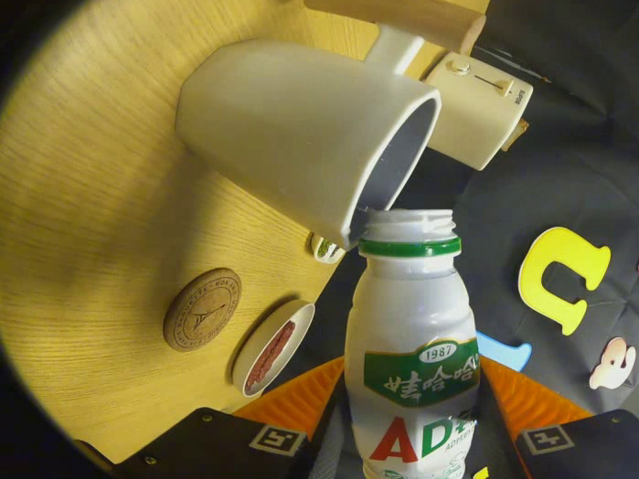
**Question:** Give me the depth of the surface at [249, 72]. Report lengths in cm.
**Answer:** 9.6 centimetres.

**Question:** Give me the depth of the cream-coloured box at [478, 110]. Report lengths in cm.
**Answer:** 33.6 centimetres.

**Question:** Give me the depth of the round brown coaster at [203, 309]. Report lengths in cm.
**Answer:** 21.6 centimetres.

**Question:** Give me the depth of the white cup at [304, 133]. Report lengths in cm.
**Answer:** 8.8 centimetres.

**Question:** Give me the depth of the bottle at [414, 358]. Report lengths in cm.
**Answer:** 8.8 centimetres.

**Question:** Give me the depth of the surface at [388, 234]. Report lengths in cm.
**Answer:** 9.7 centimetres.

